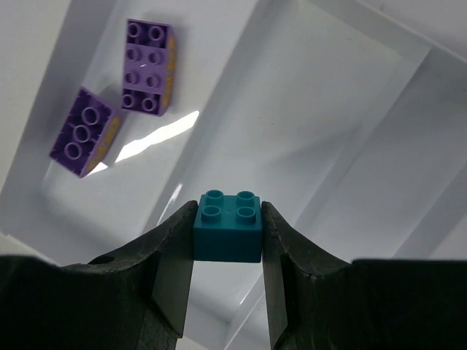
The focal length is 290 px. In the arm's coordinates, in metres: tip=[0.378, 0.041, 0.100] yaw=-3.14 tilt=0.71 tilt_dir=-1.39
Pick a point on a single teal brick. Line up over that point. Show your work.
Single teal brick: pixel (228, 226)
Spot straight below the gripper: (228, 209)
Gap right in the picture ~ 0.004 m
Gap up in the picture ~ -0.001 m
Picture right, in the arm's axes = (cos(yaw), sin(yaw)) = (cos(-3.14), sin(-3.14)) = (-1.000, -0.002)
Picture up, in the arm's axes = (-sin(yaw), cos(yaw)) = (0.002, -1.000)
Move = gap right * picture right + gap up * picture up = 0.004 * (-1.000, -0.002) + (-0.001) * (0.002, -1.000) = (-0.004, 0.001) m
New position = tip + move = (0.378, 0.041) + (-0.004, 0.001) = (0.374, 0.042) m
Length of the move = sqrt((-0.004)**2 + 0.001**2) = 0.004 m
Lined up to begin with (within 0.02 m)? 0.004 < 0.02, so yes
